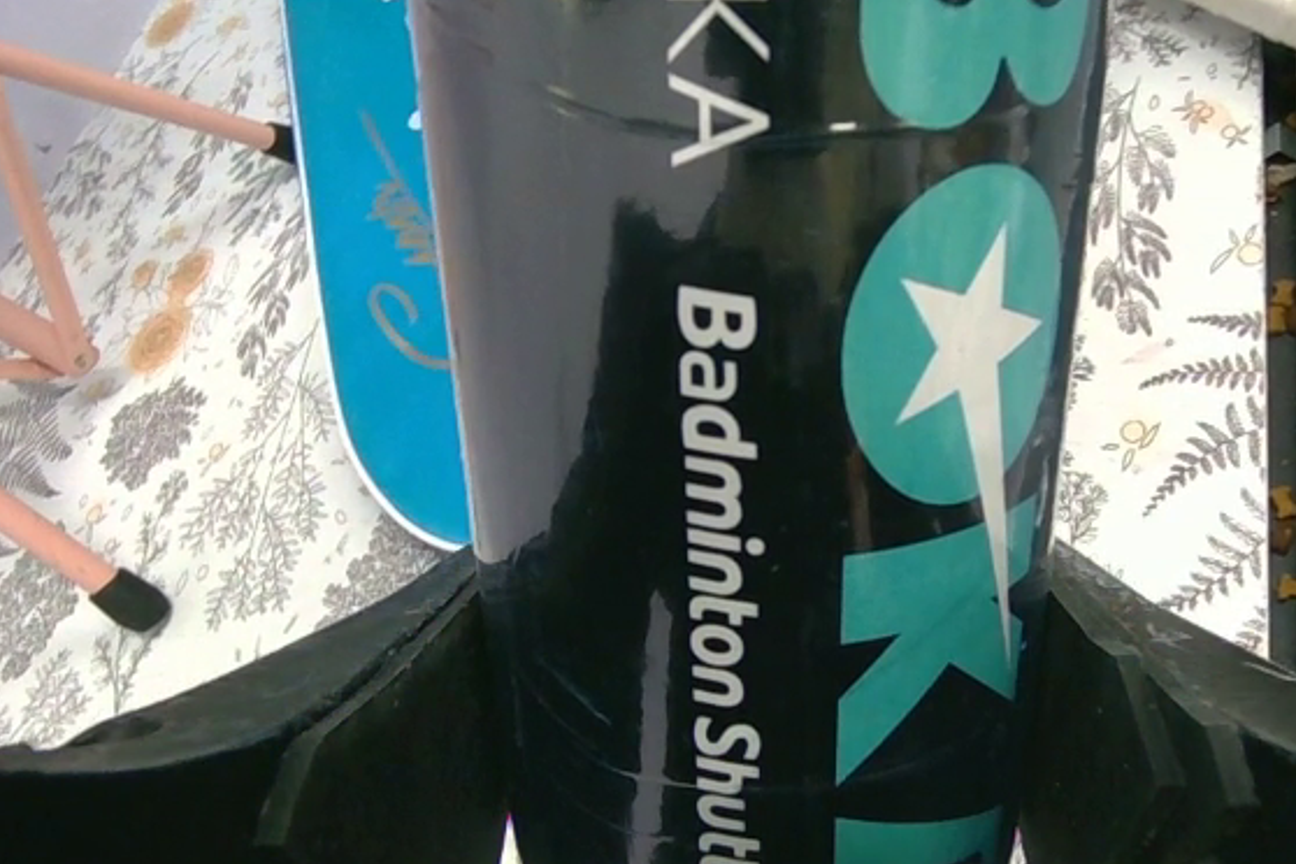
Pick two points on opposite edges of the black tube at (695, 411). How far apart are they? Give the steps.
Actual span ≈ 5.4 cm
Endpoints: (463, 411), (1060, 411)
Apparent span = 1060 - 463 = 597 px
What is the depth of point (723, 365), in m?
0.08
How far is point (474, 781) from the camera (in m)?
0.11
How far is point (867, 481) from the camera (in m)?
0.08
